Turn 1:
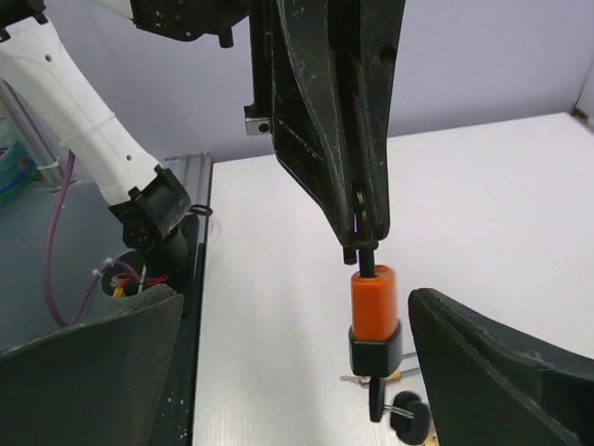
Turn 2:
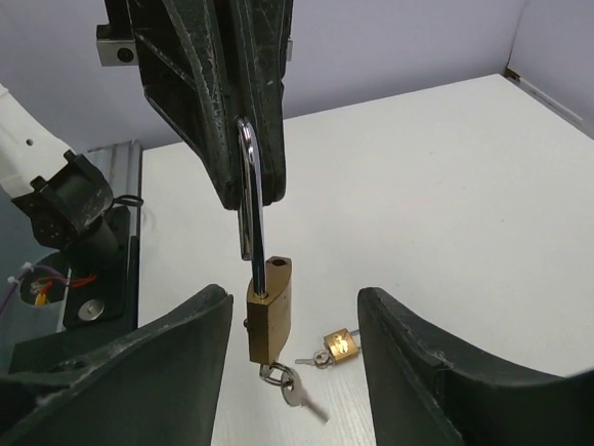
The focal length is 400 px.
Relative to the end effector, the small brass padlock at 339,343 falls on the right.
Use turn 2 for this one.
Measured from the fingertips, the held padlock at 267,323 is 2.2 centimetres away.
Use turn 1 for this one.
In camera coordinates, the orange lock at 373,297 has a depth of 16.7 centimetres.
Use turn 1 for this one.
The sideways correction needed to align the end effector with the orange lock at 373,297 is 3.3 centimetres to the right.
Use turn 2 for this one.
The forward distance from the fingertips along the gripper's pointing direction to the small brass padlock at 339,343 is 10.3 centimetres.
